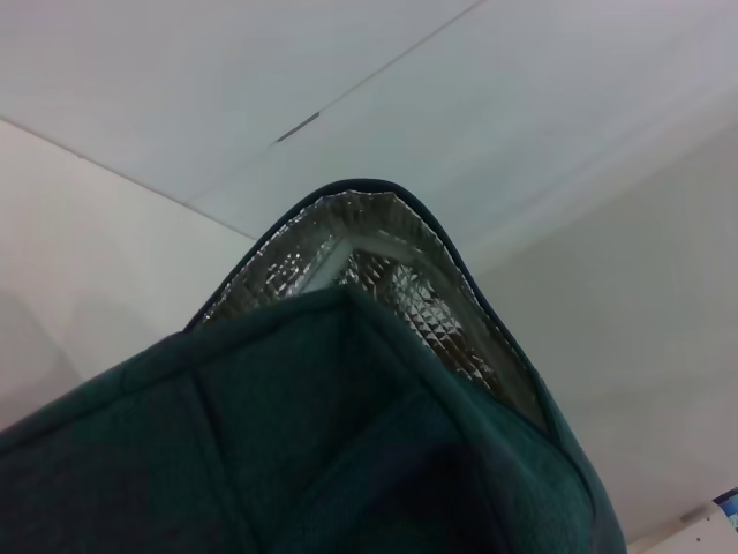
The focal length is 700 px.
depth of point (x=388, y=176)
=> The camera is 31.5 in from point (x=388, y=176).
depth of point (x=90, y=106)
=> The camera is 17.7 in from point (x=90, y=106).
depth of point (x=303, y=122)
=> The camera is 23.7 in from point (x=303, y=122).
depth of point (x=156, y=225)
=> The camera is 21.6 in from point (x=156, y=225).
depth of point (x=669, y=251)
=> The camera is 63.1 in from point (x=669, y=251).
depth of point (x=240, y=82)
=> The camera is 20.0 in from point (x=240, y=82).
